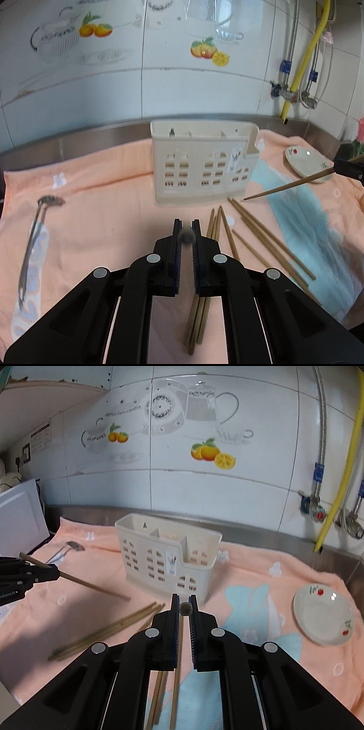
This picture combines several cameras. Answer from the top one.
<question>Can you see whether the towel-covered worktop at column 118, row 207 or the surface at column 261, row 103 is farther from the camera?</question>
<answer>surface at column 261, row 103</answer>
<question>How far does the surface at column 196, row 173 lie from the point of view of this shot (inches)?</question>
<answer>11.0</answer>
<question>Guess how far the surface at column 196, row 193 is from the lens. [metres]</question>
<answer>0.310</answer>
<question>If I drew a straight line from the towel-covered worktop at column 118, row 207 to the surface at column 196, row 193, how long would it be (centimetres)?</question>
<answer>14.8</answer>
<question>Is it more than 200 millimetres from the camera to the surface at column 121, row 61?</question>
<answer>Yes</answer>
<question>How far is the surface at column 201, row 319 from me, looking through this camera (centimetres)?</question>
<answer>17.2</answer>
